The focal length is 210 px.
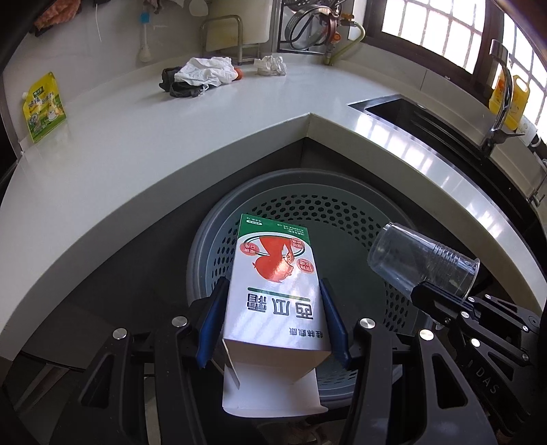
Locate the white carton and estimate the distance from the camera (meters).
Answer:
(274, 294), 0.097 meters

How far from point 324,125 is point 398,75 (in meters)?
0.604

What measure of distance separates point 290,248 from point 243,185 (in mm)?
131

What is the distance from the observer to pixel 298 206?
0.984 ft

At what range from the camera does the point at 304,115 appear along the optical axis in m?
0.230

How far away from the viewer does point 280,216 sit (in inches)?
12.05

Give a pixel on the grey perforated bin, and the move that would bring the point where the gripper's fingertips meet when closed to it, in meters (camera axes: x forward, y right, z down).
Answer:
[345,208], offset (0.157, 0.103, -0.064)

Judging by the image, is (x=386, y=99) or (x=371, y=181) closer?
(x=371, y=181)

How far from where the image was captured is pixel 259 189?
0.246 meters

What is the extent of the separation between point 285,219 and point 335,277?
0.524 feet

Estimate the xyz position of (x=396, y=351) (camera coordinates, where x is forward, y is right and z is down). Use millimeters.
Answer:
(60, 47, 47)

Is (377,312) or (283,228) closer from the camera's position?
(283,228)

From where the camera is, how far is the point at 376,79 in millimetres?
543

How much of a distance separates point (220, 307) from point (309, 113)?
244 mm

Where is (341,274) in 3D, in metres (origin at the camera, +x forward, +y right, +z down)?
(0.366, 0.125, 0.082)

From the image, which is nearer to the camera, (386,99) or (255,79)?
(255,79)

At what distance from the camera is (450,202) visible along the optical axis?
0.556 ft

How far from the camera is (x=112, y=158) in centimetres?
15.8

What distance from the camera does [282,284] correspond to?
0.339 feet

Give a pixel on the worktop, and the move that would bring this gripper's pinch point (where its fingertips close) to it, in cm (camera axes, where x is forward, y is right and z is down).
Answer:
(137,143), offset (4.3, -14.4, -12.5)

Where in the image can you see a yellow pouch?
[43, 107]
